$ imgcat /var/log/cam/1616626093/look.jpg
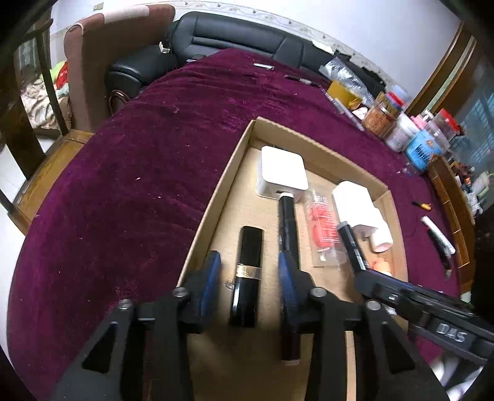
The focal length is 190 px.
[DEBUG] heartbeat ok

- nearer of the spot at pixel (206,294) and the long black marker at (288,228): spot at pixel (206,294)
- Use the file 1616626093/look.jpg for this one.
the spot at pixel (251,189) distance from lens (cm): 17.9
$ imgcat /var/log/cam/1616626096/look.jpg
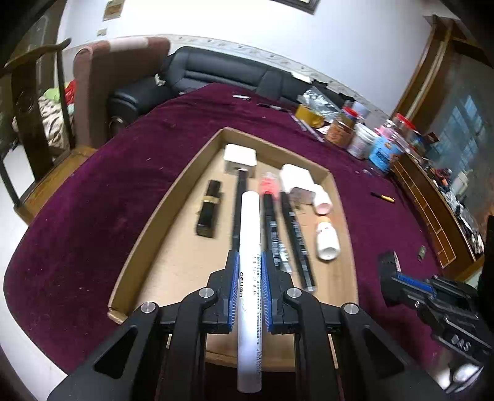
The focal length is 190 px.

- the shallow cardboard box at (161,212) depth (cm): 15.8
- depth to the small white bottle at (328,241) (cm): 20.7
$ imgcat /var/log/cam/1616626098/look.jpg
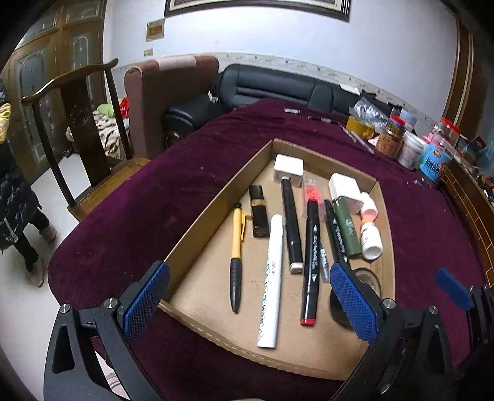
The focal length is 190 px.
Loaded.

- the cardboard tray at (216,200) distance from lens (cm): 19.6
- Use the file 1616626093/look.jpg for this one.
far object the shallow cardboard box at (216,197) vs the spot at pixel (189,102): spot at pixel (189,102)
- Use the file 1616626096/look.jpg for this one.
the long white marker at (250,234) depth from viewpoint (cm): 13.2
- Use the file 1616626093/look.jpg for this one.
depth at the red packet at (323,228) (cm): 16.4
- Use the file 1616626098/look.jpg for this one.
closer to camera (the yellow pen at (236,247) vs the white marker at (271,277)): white marker
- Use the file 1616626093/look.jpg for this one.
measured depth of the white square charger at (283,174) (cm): 17.0
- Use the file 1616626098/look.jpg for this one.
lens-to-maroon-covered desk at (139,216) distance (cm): 20.2
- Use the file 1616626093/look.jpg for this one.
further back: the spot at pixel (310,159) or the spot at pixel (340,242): spot at pixel (310,159)
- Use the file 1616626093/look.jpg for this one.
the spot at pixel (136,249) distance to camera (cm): 11.9
